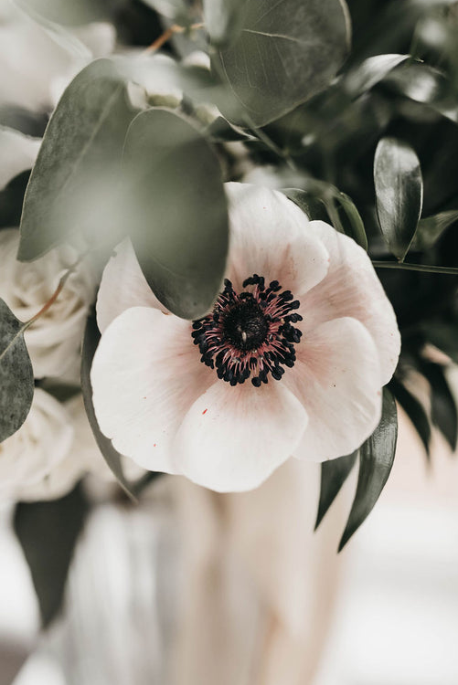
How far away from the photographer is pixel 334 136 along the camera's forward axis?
37cm

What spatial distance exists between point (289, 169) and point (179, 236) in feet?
0.45

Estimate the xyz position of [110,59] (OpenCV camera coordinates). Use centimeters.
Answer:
(-4, -10, 25)

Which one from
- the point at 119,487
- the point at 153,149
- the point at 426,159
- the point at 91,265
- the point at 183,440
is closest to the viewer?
the point at 153,149

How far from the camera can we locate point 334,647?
591mm

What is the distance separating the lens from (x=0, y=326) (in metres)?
0.27

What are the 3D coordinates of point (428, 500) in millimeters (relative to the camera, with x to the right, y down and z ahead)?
(279, 220, 996)

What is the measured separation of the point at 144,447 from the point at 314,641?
369 mm

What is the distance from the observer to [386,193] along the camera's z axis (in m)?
0.27

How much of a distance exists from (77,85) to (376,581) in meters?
0.88

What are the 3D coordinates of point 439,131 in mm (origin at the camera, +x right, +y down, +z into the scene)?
(122, -123, 402)

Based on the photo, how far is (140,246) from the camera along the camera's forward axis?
0.77ft

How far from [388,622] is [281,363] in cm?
78

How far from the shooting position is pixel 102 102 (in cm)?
27

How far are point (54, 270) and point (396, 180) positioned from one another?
15cm

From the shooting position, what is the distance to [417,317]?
0.40 m

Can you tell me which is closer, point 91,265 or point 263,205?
point 263,205

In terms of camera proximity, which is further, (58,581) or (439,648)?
(439,648)

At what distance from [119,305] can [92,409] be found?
5 cm

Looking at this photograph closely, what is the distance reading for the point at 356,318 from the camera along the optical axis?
0.83 feet

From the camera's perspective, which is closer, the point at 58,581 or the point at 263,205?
the point at 263,205

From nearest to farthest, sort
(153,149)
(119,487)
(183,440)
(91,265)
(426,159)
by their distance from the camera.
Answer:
(153,149)
(183,440)
(91,265)
(426,159)
(119,487)

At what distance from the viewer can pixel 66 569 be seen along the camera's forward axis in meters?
0.46
